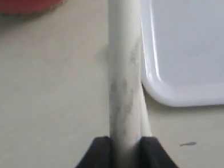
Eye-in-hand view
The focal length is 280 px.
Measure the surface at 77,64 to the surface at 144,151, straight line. about 15.6 cm
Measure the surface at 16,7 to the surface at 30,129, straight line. about 9.9 cm
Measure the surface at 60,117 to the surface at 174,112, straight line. about 9.7 cm
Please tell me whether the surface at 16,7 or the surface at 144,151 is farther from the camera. the surface at 16,7
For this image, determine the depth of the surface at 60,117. about 23.7 cm
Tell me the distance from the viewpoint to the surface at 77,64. about 24.6 cm
